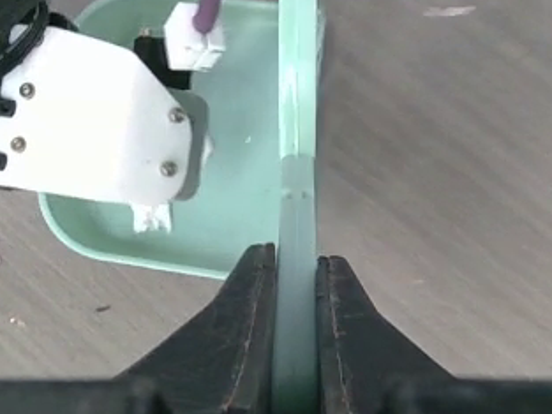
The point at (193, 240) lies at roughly 0.377 m from the camera.
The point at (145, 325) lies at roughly 0.390 m from the camera.
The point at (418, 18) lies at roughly 0.364 m from the camera.
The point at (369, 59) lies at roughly 0.369 m from the camera.
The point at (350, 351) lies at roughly 0.092 m from the camera.
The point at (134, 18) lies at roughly 0.362 m from the camera.
